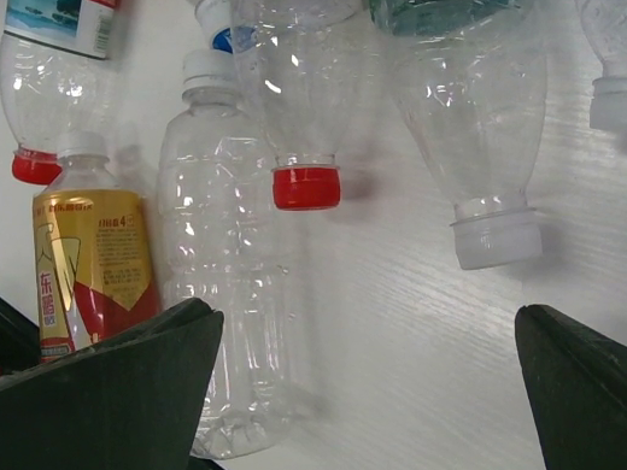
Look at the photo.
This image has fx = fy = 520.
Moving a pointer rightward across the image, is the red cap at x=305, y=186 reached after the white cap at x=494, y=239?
no

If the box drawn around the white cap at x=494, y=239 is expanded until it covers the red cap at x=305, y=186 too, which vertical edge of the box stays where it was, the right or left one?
right

